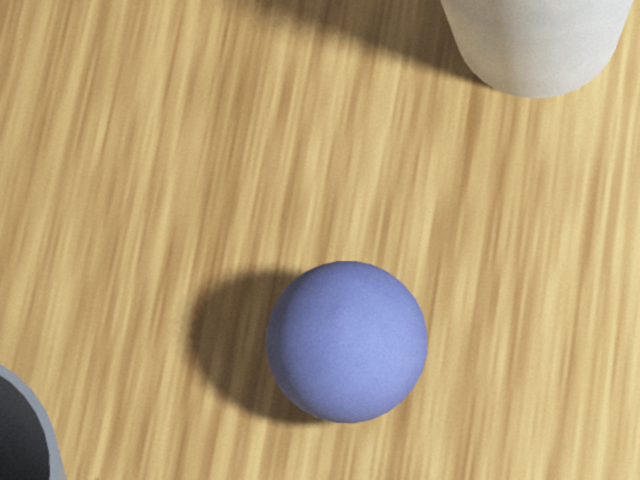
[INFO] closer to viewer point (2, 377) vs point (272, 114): Point (2, 377)
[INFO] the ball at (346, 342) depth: 74.1 cm
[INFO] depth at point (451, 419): 78.5 cm
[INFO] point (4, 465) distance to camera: 76.1 cm
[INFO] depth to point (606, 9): 76.4 cm
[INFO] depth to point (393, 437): 78.4 cm
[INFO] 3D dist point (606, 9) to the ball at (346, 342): 14.8 cm
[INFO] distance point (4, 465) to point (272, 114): 17.4 cm
